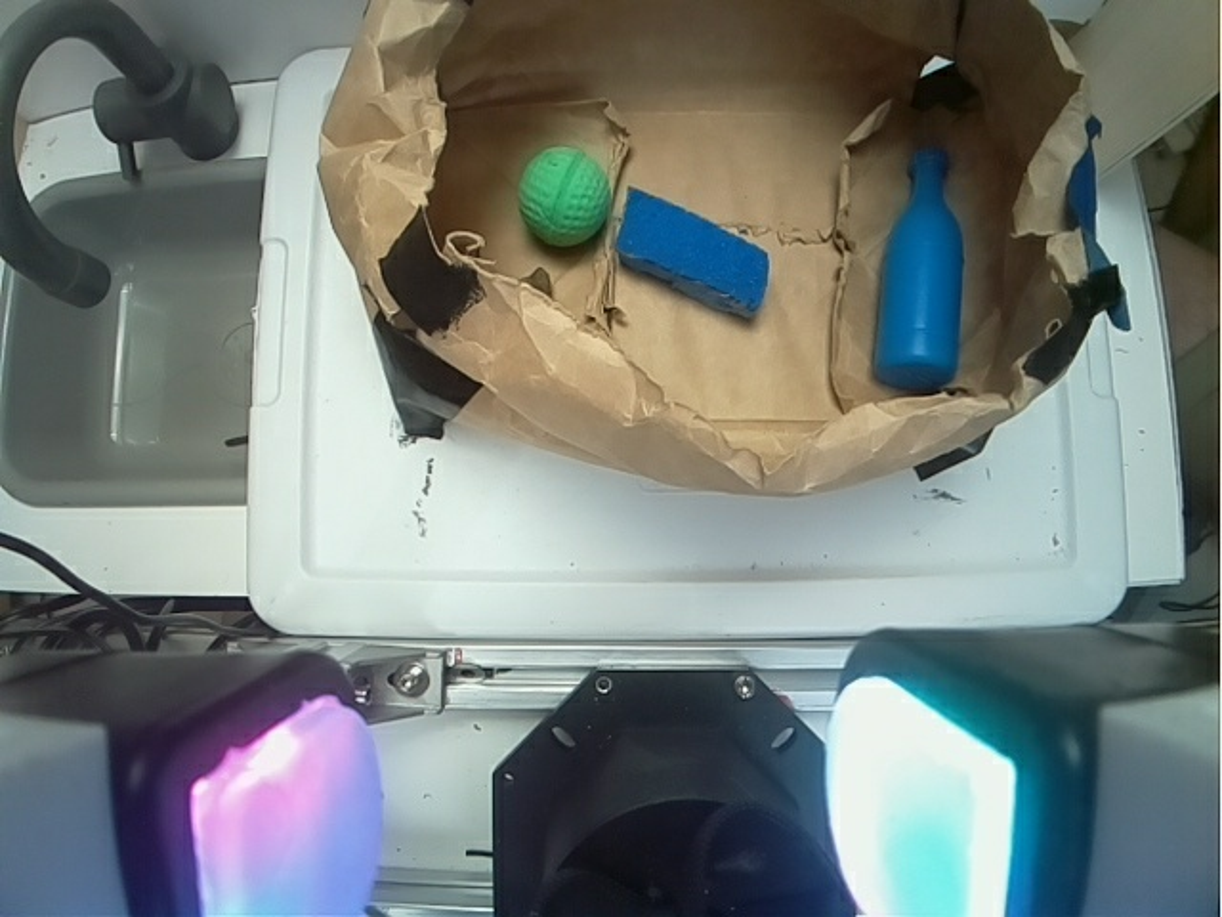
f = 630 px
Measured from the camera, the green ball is 10 inches away.
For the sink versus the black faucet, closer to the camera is the black faucet.
